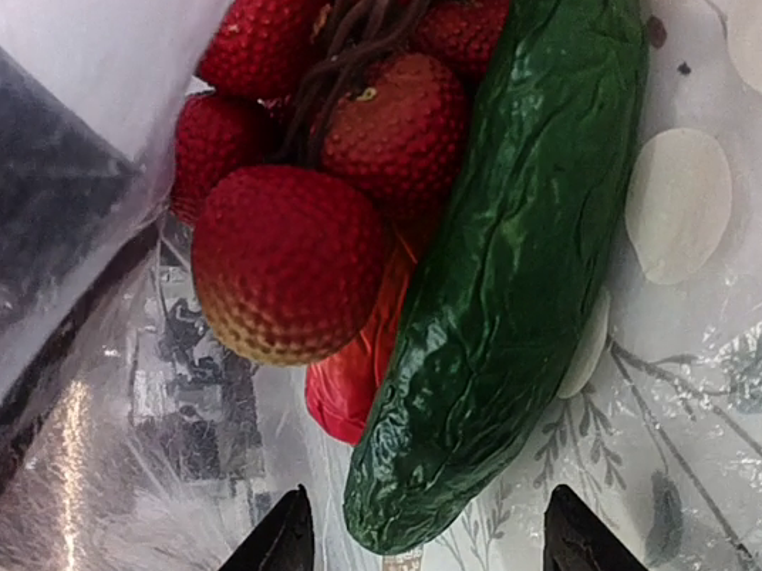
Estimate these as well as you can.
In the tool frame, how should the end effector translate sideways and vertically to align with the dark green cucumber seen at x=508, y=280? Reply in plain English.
Move 1.5 centimeters right and 4.6 centimeters up.

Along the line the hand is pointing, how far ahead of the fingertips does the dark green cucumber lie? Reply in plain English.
That'd be 1.7 centimeters.

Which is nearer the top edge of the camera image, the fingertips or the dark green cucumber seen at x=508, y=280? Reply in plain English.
The dark green cucumber seen at x=508, y=280 is nearer the top of the camera image than the fingertips.

